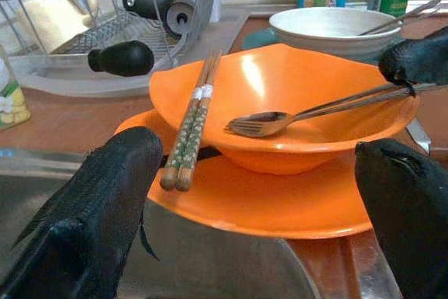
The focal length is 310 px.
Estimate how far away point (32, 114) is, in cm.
37.0
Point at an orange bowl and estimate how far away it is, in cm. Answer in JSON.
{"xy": [276, 77], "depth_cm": 31.6}
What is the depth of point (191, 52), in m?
0.498
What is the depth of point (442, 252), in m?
0.062
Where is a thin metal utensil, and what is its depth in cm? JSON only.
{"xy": [187, 170], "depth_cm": 14.3}
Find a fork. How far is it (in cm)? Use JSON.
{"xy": [259, 125], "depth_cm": 27.3}
